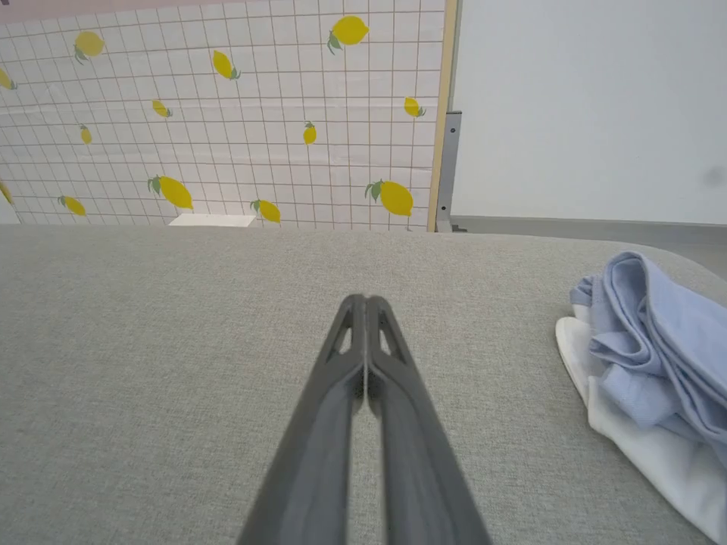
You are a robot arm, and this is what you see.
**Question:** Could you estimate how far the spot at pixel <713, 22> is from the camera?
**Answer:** 80.3 centimetres

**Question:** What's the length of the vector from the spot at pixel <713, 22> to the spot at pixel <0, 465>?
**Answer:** 133.4 centimetres

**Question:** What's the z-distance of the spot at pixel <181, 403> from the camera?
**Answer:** 23.7 centimetres

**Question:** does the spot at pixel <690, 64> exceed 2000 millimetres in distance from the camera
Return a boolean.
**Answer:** False

